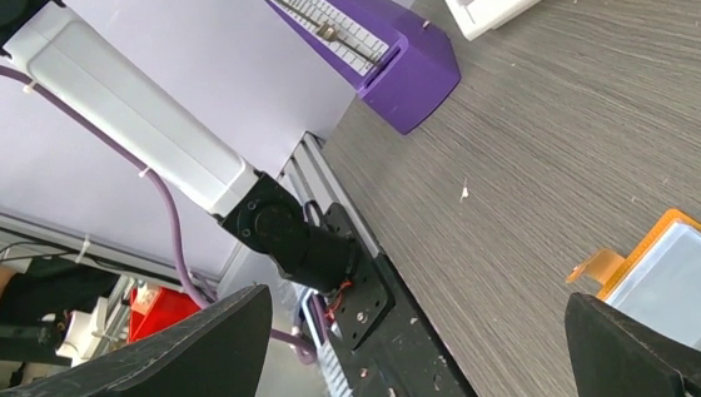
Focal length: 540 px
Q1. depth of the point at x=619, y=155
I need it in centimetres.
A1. About 35.3 centimetres.

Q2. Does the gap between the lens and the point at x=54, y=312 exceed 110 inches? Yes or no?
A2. No.

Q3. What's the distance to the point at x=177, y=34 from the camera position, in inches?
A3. About 29.0 inches.

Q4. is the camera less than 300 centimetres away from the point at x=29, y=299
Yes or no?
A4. Yes.

